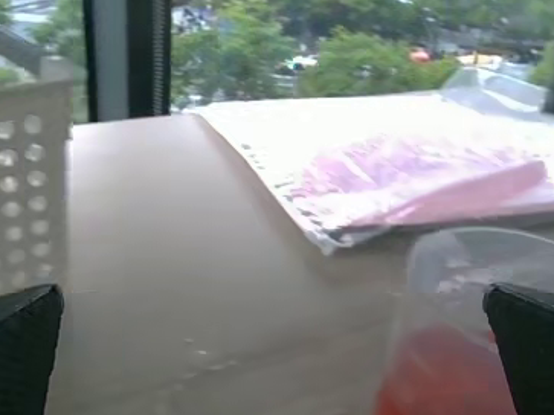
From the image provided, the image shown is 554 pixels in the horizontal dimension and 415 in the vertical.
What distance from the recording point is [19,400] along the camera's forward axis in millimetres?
75

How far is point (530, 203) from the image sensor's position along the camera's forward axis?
0.451 meters

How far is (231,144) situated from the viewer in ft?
1.768

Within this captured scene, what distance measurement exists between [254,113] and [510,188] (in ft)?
0.814

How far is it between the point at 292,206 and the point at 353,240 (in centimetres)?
5.0

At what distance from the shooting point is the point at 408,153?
0.525 metres

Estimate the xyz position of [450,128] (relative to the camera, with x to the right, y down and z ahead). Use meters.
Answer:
(0.160, -0.071, 0.590)

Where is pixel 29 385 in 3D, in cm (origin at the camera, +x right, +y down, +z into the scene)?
(-3.4, 2.4, 7.9)

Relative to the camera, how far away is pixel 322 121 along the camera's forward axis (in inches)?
23.30

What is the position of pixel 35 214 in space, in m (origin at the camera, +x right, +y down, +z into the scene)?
(-0.114, 0.003, 0.281)

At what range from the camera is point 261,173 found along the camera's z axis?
475 millimetres

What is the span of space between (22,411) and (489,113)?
0.630m

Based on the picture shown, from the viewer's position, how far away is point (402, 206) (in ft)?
1.415

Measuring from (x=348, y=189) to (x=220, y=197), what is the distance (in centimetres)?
9.4

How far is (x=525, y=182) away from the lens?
0.480 meters

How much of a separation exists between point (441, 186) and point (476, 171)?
44mm

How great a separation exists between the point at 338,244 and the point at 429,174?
4.84 inches

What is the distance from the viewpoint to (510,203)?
452 millimetres
